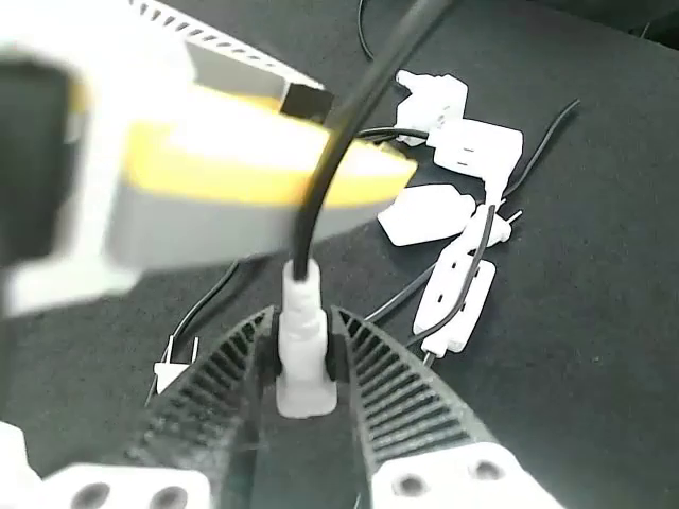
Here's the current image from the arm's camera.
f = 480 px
1. Let me know whether point <643, 121> is farther from the camera than 80 cm. Yes or no?
no
2. What's the camera's distance to point <667, 462>?
22 cm
3. What's the depth of point <162, 419> in this frame?
9 cm
